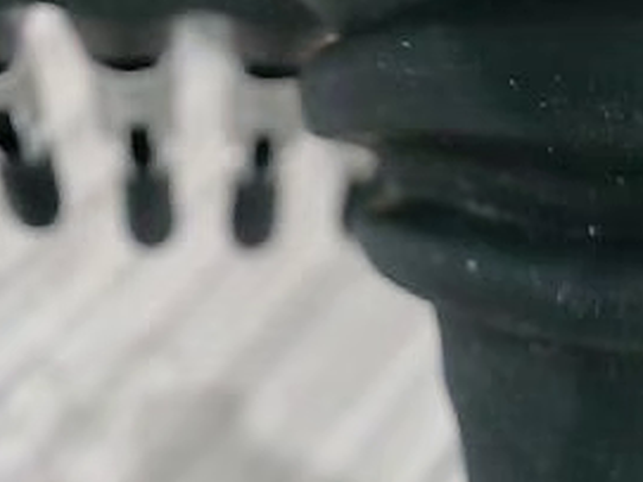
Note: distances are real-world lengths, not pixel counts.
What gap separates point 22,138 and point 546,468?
13.6cm

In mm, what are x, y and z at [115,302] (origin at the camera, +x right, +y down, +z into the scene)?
(-167, 48, 575)

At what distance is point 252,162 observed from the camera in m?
0.170

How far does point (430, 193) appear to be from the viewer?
0.071m

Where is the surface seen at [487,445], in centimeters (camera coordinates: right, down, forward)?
(1.7, 2.1, 7.4)

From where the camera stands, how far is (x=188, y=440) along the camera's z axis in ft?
1.758

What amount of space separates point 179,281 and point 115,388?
108 mm

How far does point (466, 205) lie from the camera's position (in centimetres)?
6.8

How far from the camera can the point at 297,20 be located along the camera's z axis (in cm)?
9.9

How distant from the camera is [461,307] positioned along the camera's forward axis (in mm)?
69

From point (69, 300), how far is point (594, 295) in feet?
1.816

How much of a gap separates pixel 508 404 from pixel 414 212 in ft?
0.066

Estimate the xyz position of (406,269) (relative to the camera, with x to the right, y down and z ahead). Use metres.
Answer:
(0.008, 0.003, 0.072)

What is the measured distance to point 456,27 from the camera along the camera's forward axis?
0.060m

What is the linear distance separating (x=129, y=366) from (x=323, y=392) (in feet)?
0.523

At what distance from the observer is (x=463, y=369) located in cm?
7.5

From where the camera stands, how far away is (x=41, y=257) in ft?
1.895
